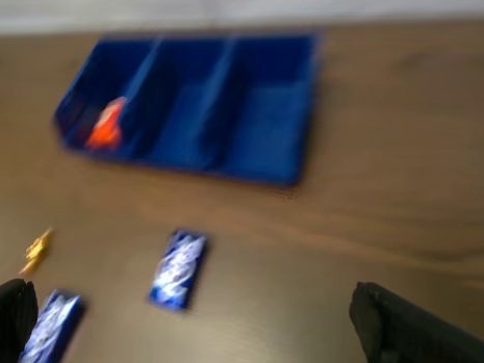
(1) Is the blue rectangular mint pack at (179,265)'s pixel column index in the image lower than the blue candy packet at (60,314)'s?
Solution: no
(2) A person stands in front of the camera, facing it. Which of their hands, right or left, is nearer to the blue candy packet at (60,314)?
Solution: right
